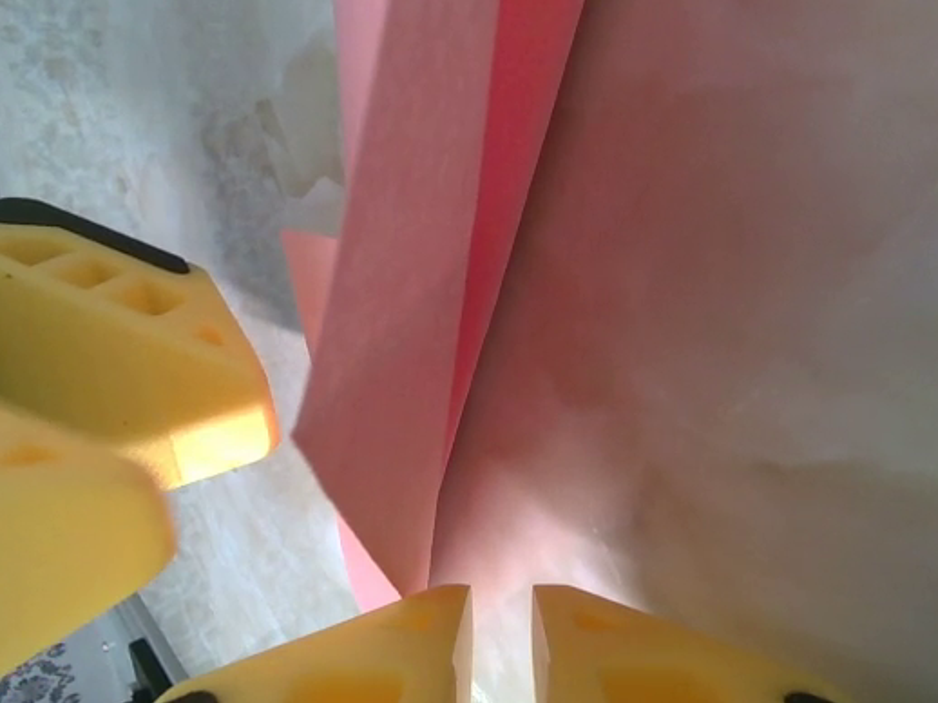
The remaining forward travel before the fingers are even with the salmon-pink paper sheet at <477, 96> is 0.012 meters.
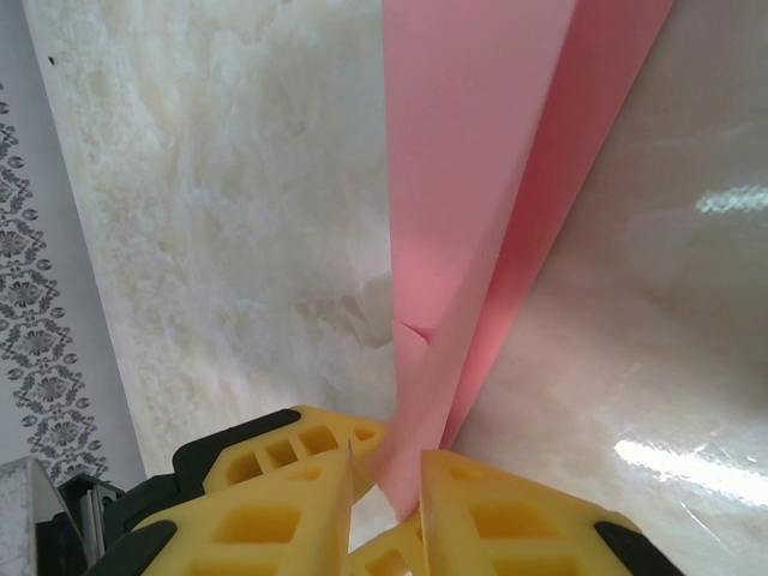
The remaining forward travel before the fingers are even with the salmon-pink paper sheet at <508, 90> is 0.050 meters.
